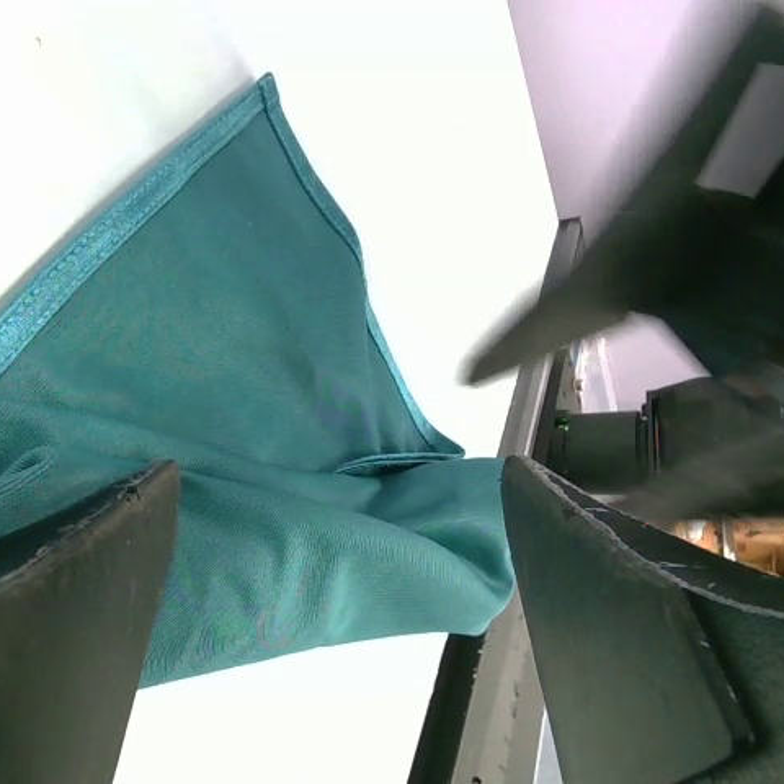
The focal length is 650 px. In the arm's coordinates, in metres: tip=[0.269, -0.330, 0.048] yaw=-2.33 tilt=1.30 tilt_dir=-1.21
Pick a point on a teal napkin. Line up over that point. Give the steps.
Teal napkin: at (198, 334)
Going straight down, the gripper lands at: (206, 470)
Error right in the picture ≈ 0.005 m
Error up in the picture ≈ 0.039 m
Picture right, in the arm's axes = (cos(yaw), sin(yaw)) = (cos(-2.33), sin(-2.33)) = (-0.688, -0.725)
Picture up, in the arm's axes = (-sin(yaw), cos(yaw)) = (0.725, -0.688)
Move = error right × picture right + error up × picture up = 0.005 × (-0.688, -0.725) + 0.039 × (0.725, -0.688) = (0.025, -0.030) m
Goal = tip + move = (0.269, -0.330) + (0.025, -0.030) = (0.294, -0.360) m
Length of the move = √(0.025² + (-0.030)²) = 0.039 m
Already lined up (within 0.02 m)? 0.039 ≥ 0.02, so no
